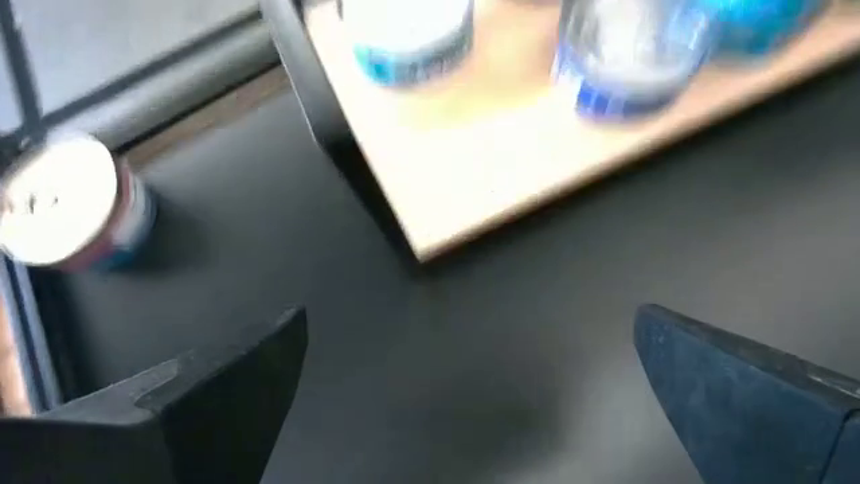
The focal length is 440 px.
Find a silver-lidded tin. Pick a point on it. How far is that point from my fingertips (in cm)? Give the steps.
Where the fingertips would meet: at (474, 322), depth ≈ 11.0 cm
Silver-lidded tin: at (78, 206), depth ≈ 27.9 cm
Ahead = object depth - fingertip depth = 27.9 - 11.0 = 16.9 cm
Right of the fingertips ≈ -24.1 cm
Down from the fingertips ≈ -4.5 cm
Distance = sqrt(ahead^2 + right^2 + down^2) = sqrt(16.9^2 + (-24.1)^2 + (-4.5)^2) = 29.8 cm
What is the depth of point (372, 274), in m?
0.29
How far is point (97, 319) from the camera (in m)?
0.30
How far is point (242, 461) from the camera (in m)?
0.08
